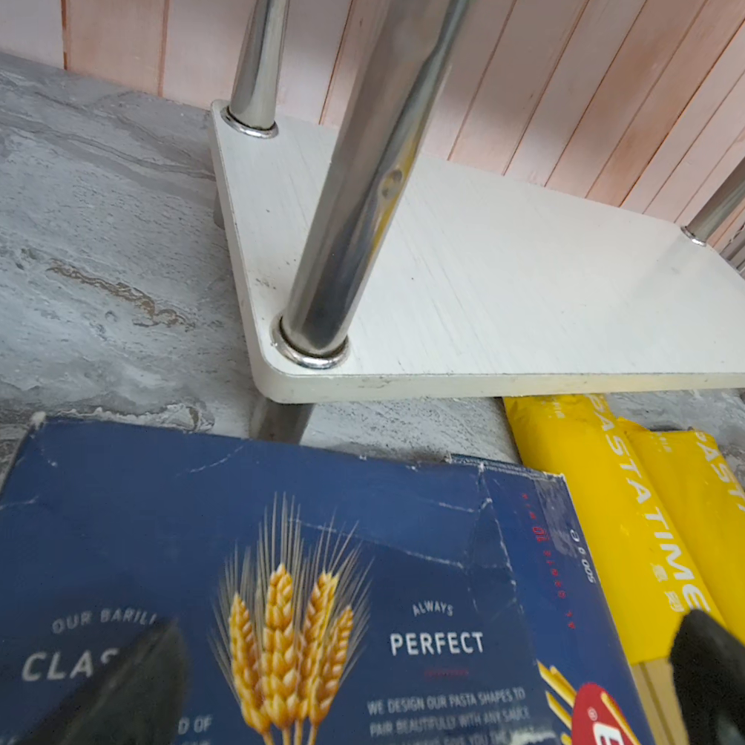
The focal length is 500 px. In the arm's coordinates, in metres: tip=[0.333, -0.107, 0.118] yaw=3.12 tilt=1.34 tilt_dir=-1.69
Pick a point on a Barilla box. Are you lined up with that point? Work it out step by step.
Barilla box: at (380, 598)
Spot straight below the gripper: (370, 696)
Error right in the image: about 0.001 m
Error up in the image: about 0.021 m
Image right, in the arm's axes = (cos(yaw), sin(yaw)) = (cos(3.12), sin(3.12)) = (-1.000, 0.022)
Image up, in the arm's axes = (-sin(yaw), cos(yaw)) = (-0.022, -1.000)
Move = error right * image right + error up * image up = 0.001 * (-1.000, 0.022) + 0.021 * (-0.022, -1.000) = (-0.001, -0.021) m
Target = tip + move = (0.333, -0.107) + (-0.001, -0.021) = (0.332, -0.128) m
Distance to move = sqrt((-0.001)^2 + (-0.021)^2) = 0.021 m
Lined up (within 0.02 m)? 0.021 >= 0.02, so no
